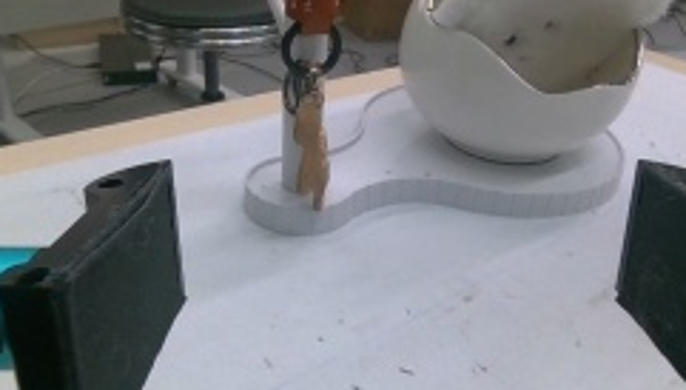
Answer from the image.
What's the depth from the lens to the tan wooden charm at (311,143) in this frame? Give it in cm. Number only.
30.3
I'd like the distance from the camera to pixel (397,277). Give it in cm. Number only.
28.5
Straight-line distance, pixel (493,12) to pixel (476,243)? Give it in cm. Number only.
11.8
